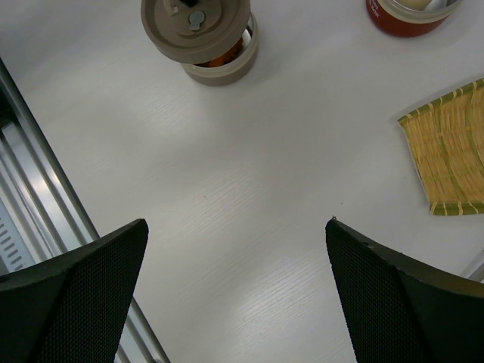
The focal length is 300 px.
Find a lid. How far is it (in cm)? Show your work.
Position in the image: (193, 33)
Endpoints: (146, 32), (243, 32)
Size in pixels = 243 - 146 = 97 px
True size ~ 10.4 cm
Distance from the camera = focal length * true size / size in pixels = 300 * 10.4 / 97 = 32.2 cm
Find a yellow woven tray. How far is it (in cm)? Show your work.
Position in the image: (444, 130)
Endpoints: (441, 97), (441, 215)
Size in pixels = 215 - 97 = 118 px
True size ~ 14.6 cm
Distance from the camera = focal length * true size / size in pixels = 300 * 14.6 / 118 = 37.1 cm
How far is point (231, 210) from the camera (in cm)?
40.3
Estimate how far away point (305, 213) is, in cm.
39.4
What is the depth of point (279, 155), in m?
0.405
